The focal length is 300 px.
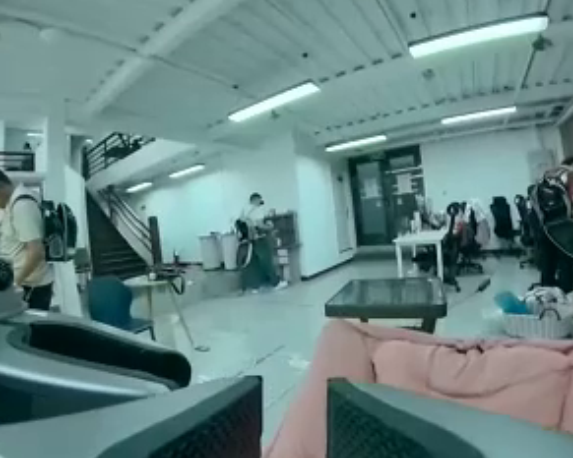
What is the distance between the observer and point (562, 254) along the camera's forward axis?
2035 millimetres

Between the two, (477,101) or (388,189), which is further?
(388,189)

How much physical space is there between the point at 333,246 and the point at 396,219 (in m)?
1.32

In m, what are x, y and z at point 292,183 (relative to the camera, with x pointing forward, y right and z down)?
(4.977, 0.099, -0.767)

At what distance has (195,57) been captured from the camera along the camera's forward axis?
9.314 ft

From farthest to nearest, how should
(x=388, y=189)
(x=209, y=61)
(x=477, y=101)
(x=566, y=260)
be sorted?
(x=388, y=189)
(x=477, y=101)
(x=209, y=61)
(x=566, y=260)

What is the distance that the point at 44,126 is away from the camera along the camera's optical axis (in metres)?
2.93

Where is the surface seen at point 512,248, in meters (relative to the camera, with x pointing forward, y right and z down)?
(5.112, 4.562, 0.385)

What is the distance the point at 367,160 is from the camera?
5556 millimetres

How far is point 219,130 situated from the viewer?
4880mm

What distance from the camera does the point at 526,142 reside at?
446.7 cm

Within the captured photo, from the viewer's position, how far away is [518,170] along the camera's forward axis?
460.1 centimetres

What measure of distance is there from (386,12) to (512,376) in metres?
2.96

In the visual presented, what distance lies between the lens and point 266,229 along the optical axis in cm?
514.8

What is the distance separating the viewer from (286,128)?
492.9 cm

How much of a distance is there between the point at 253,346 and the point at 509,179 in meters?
5.28

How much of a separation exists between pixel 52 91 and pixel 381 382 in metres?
4.15

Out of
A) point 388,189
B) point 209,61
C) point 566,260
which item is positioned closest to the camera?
point 566,260

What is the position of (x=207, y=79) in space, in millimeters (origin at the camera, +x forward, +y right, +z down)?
(3326, -953, -1806)

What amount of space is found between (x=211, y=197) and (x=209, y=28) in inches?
132.59

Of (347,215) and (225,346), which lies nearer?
(225,346)

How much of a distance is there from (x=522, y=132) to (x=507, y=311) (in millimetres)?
4715

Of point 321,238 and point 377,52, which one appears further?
point 321,238
